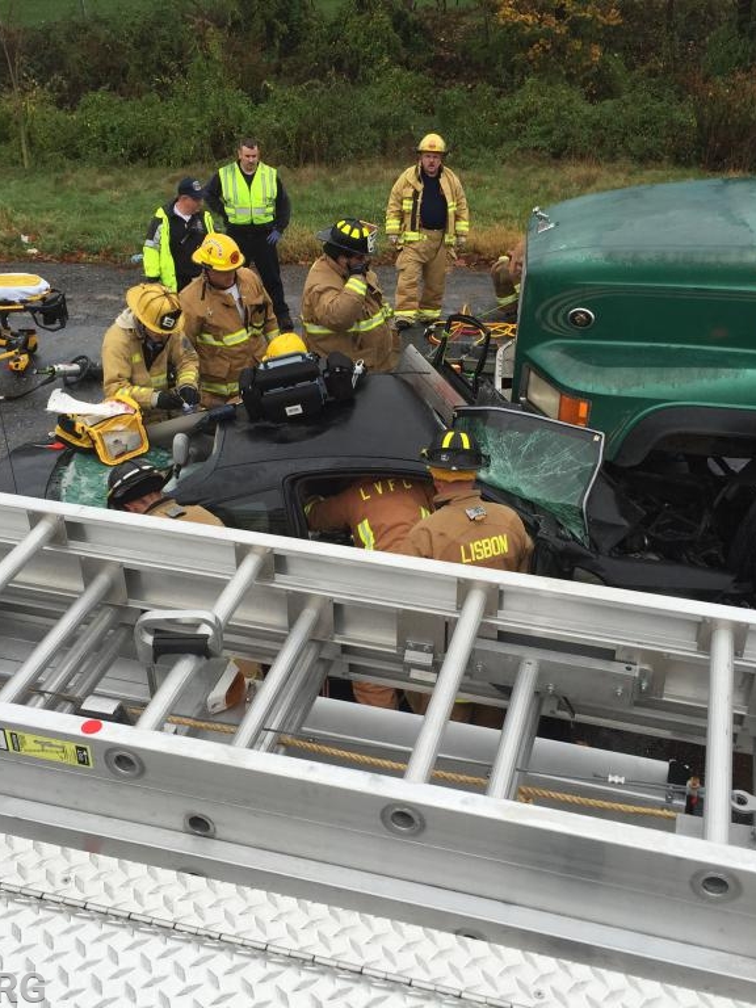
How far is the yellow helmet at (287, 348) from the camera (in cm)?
498.4
